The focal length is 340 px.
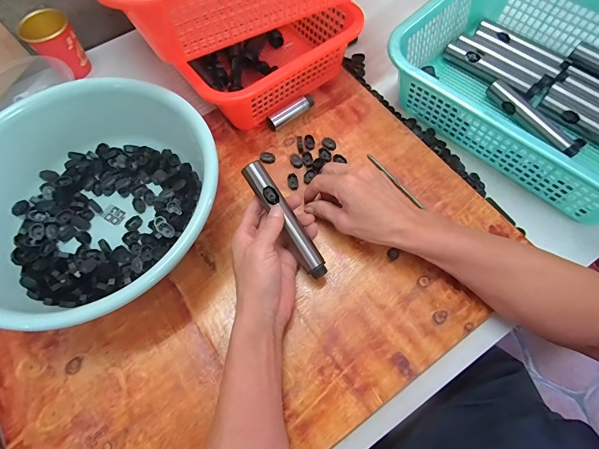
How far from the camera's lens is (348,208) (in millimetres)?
387

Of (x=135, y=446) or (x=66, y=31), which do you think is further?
(x=66, y=31)

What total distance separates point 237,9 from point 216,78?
13.9cm

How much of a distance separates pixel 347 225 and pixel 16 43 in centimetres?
58.4

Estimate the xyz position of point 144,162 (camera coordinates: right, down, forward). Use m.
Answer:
(-0.215, -0.086, 0.473)

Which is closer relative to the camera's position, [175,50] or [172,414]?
[172,414]

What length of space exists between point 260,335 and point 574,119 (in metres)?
0.526

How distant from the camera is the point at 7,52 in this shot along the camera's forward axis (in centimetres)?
52.2

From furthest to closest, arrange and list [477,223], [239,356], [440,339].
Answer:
[477,223]
[440,339]
[239,356]

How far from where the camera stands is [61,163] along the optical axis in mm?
467

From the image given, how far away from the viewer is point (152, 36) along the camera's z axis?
1.330ft

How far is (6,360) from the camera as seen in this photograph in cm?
38.1

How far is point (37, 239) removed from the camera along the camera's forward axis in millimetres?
422

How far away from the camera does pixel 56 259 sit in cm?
41.4

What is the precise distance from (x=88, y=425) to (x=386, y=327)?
33.6 centimetres

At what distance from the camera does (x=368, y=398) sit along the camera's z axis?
361 mm

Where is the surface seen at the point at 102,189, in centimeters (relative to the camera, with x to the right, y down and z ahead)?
(-26.9, -4.8, 46.4)

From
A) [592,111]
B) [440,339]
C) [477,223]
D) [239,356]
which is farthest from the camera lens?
[592,111]

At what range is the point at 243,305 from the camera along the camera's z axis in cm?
34.1

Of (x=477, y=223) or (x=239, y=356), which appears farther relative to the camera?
(x=477, y=223)

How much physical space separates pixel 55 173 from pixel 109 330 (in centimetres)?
23.4

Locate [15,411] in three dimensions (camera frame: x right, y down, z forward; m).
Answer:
(-0.303, 0.199, 0.359)

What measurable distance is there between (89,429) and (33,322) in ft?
0.447
